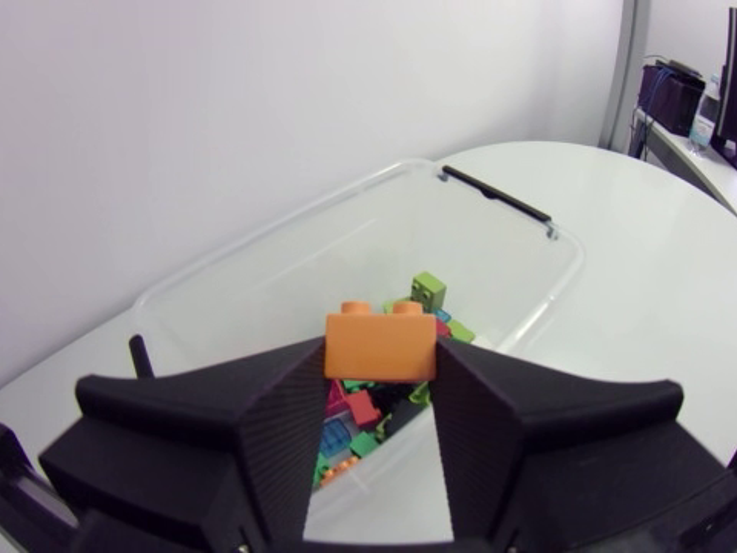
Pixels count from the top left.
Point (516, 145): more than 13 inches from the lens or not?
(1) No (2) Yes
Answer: (2) Yes
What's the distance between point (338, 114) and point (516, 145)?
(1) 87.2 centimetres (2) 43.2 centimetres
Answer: (2) 43.2 centimetres
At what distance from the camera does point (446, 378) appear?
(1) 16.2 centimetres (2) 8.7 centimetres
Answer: (2) 8.7 centimetres
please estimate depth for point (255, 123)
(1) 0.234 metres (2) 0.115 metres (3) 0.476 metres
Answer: (3) 0.476 metres
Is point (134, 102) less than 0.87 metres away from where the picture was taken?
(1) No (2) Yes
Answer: (2) Yes
